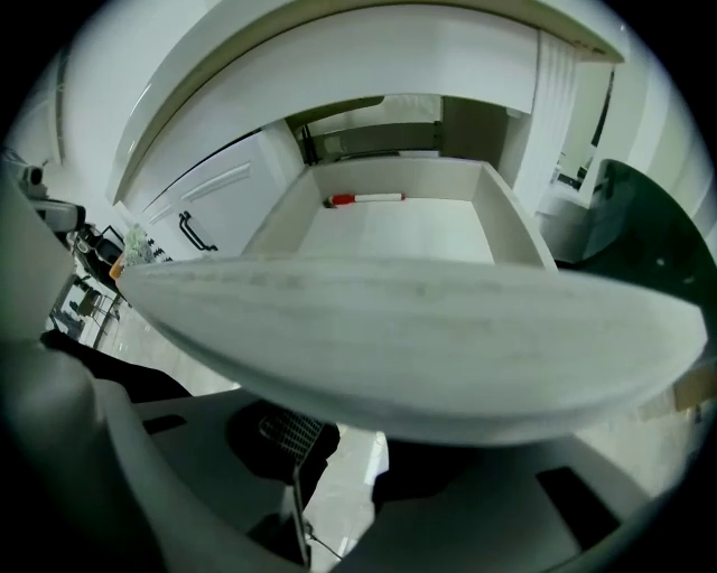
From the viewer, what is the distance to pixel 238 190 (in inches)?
7.50

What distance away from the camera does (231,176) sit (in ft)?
0.56

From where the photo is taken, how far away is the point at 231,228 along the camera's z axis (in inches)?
10.11

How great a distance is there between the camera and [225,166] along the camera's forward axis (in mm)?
159
